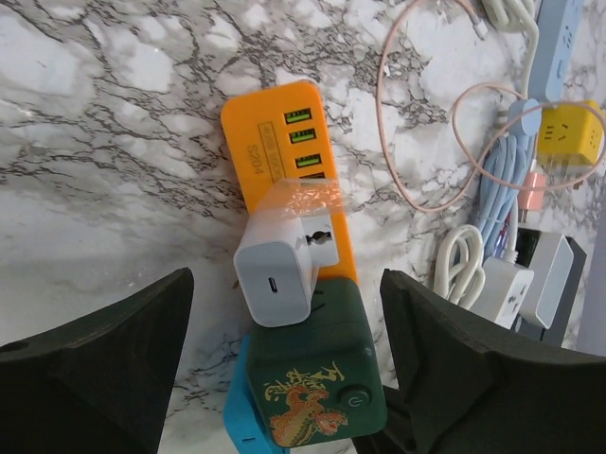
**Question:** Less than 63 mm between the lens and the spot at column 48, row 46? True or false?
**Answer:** False

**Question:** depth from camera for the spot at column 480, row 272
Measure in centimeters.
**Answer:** Approximately 33.3 cm

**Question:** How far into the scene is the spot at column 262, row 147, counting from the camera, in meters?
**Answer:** Approximately 0.183 m

